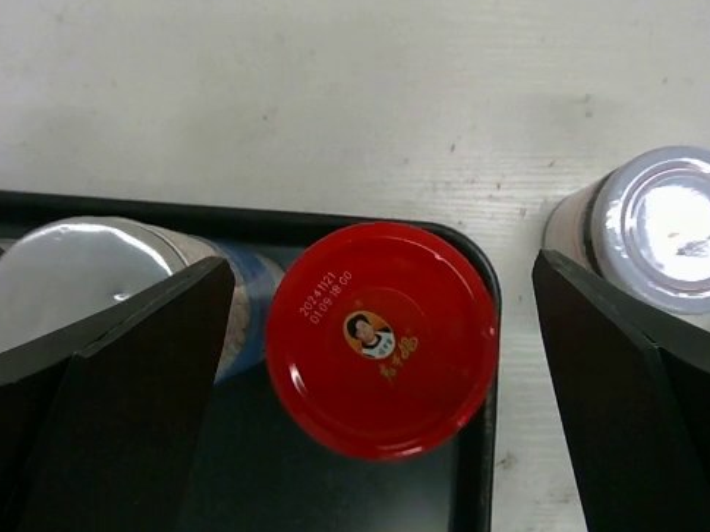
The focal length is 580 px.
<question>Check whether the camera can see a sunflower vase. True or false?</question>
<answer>False.</answer>
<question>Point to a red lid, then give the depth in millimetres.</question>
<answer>(381, 339), 162 mm</answer>
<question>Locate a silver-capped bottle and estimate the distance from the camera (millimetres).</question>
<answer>(677, 229), 205 mm</answer>
